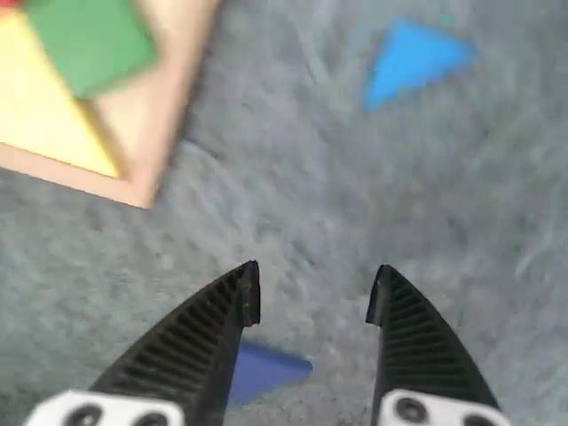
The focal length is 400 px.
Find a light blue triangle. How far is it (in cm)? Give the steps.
Position in the image: (413, 58)
Edge pixels: (393, 22), (423, 86)
Size in pixels = sqrt((423 - 393)**2 + (86 - 22)**2) = 71 px
Physical size ~ 2.8 cm
Depth = focal length * physical size / size in pixels = 400 * 2.8 / 71 = 15.8 cm
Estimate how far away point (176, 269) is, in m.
0.186
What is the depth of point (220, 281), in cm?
11.6
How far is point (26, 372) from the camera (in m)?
0.198
